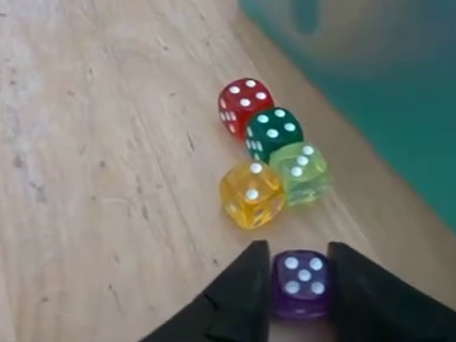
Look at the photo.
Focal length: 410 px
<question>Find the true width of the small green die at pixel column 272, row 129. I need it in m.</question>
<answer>0.017</answer>
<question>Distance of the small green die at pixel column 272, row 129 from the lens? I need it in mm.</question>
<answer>122</answer>
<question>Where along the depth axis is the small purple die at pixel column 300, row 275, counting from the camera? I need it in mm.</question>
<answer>101</answer>
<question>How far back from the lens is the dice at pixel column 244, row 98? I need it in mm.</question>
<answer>129</answer>
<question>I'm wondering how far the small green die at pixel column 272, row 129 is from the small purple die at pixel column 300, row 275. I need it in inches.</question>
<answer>1.8</answer>
